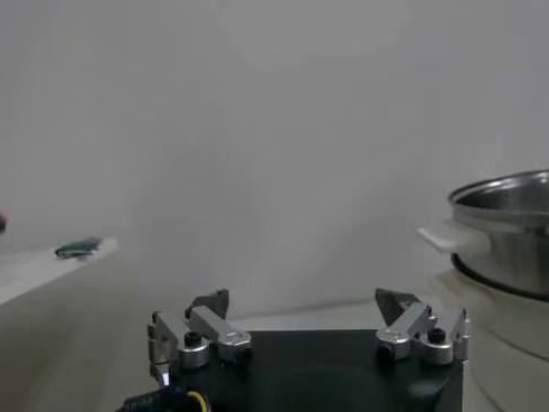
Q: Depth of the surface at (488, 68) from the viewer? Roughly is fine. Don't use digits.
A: sixty-two centimetres
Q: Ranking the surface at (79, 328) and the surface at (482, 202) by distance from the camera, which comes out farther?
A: the surface at (79, 328)
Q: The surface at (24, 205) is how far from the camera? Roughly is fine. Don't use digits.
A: sixty-eight centimetres
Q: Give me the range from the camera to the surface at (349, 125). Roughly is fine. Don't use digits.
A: sixty-four centimetres
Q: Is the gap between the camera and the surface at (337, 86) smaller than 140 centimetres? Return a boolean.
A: true
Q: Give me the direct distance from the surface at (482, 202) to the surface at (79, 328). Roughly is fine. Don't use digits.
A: seventy-three centimetres
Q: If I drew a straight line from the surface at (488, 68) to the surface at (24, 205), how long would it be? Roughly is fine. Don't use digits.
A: eighty-six centimetres
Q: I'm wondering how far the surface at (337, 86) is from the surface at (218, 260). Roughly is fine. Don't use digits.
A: thirty-eight centimetres
